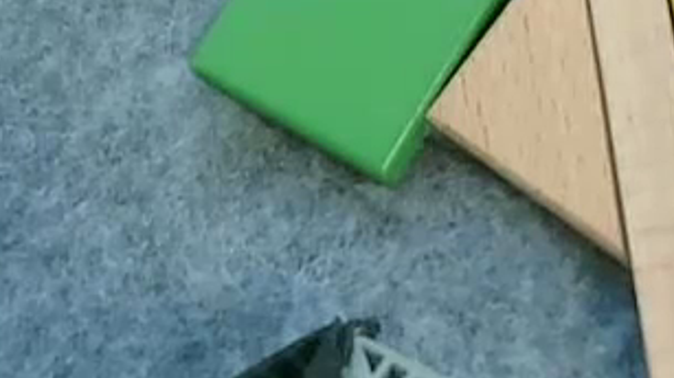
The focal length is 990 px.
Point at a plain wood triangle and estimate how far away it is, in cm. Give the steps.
Pixel: (536, 95)
Endpoints: (429, 118), (600, 91)
Size in the image = √((600 - 429)² + (118 - 91)²) = 173 px
Real size ≈ 2.4 cm
Depth = focal length · real size / size in the image = 990 · 2.4 / 173 = 13.7 cm
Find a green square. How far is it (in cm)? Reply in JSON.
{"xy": [350, 25], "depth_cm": 14.5}
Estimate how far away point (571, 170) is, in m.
0.14
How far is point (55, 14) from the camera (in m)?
0.17
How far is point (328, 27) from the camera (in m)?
0.15
